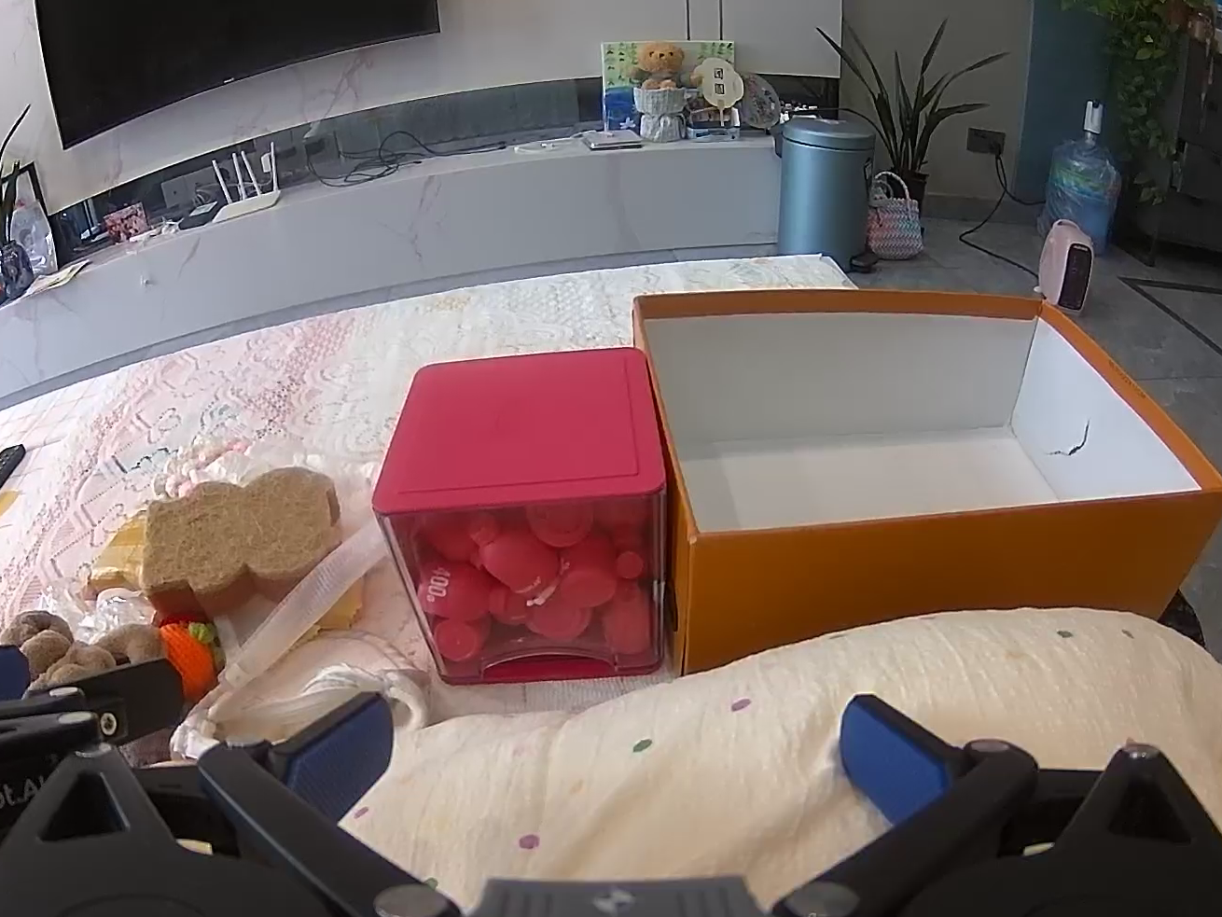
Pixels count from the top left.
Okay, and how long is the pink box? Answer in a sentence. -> Based on the photo, the length of the pink box is estimated at 15.9 cm.
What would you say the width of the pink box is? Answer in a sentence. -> The pink box is approximately 11.3 cm in width.
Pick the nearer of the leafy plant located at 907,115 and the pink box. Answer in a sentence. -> When the leafy plant located at 907,115 and the pink box are compared by distance to the camera, the closer is the pink box.
